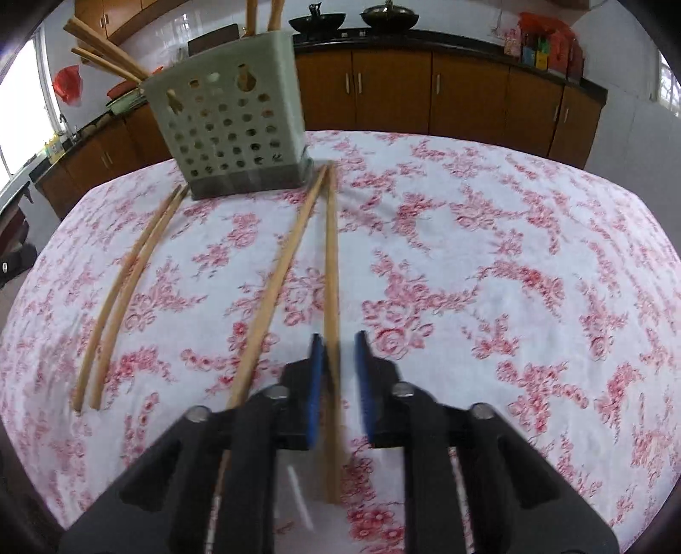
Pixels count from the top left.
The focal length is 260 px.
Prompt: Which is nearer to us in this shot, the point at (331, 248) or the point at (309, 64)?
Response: point at (331, 248)

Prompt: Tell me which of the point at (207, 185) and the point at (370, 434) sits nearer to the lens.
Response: point at (370, 434)

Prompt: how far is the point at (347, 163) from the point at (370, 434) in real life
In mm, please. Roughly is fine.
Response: 244

